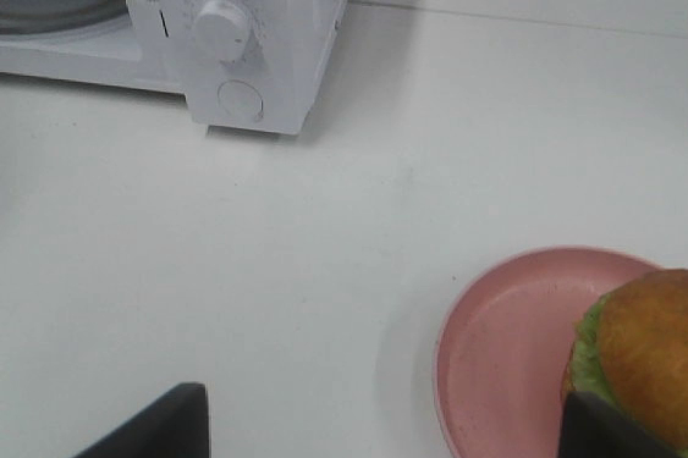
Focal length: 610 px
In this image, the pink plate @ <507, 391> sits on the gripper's right.
